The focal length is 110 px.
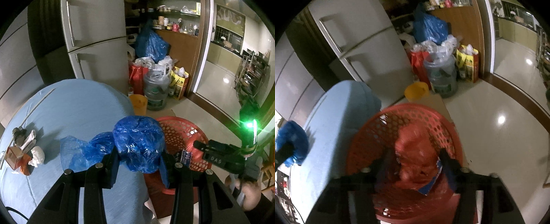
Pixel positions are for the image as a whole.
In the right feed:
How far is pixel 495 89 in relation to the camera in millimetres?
792

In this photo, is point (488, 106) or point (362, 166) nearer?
point (362, 166)

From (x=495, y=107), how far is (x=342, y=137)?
3.299ft

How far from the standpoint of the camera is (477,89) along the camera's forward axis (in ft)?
2.85

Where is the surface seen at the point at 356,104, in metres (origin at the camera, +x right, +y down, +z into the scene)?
(-0.161, -0.045, 0.265)

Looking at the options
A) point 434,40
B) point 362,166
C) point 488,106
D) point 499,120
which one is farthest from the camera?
point 434,40

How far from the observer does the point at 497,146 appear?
54.7 centimetres

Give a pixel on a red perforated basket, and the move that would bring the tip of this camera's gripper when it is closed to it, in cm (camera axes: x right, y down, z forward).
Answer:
[406,120], offset (-2.1, -3.6, 13.2)

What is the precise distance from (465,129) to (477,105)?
26.5cm

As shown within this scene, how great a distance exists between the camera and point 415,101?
0.41m

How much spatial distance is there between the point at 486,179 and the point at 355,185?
10.5cm

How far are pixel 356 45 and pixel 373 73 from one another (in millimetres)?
292

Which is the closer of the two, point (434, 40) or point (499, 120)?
point (499, 120)

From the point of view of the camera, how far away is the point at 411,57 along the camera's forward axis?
0.87 m

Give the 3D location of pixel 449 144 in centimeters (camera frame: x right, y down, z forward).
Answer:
(6.2, 4.1, 17.4)

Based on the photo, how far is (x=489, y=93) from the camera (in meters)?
0.80

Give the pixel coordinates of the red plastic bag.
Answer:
(416, 151)

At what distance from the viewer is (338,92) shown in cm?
37.2

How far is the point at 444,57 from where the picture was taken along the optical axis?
0.70 metres
